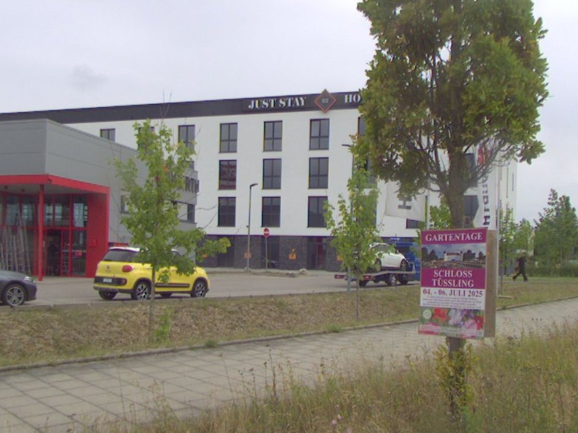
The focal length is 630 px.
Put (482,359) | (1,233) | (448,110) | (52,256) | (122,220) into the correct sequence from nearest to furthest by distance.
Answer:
(448,110) < (482,359) < (122,220) < (1,233) < (52,256)

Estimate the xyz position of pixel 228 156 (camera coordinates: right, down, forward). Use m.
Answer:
(-5.37, -5.09, 56.05)

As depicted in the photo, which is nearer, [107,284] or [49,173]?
[107,284]

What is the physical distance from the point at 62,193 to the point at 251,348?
24.8 metres

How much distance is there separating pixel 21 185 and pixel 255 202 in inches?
1133

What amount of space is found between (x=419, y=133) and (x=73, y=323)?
11.9 metres

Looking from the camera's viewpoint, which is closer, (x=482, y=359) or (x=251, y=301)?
(x=482, y=359)

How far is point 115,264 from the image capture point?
18.6m

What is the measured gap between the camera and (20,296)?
16238mm

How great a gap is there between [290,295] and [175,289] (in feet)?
16.1

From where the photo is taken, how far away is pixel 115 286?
18.4m

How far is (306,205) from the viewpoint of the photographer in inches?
2127

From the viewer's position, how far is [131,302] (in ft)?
59.7

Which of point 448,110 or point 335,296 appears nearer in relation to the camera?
point 448,110

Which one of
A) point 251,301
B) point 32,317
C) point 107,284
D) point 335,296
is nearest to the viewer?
point 32,317

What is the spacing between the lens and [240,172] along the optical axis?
2192 inches

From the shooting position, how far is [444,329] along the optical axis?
5321 millimetres

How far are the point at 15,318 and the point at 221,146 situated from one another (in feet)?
140

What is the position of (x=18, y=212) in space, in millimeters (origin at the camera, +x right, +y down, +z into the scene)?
(-13565, -186, 30927)

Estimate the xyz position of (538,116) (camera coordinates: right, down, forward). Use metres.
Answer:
(1.94, -0.75, 5.21)

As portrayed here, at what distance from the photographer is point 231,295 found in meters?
21.4

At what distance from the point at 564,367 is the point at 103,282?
1404 centimetres

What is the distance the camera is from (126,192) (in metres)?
13.5
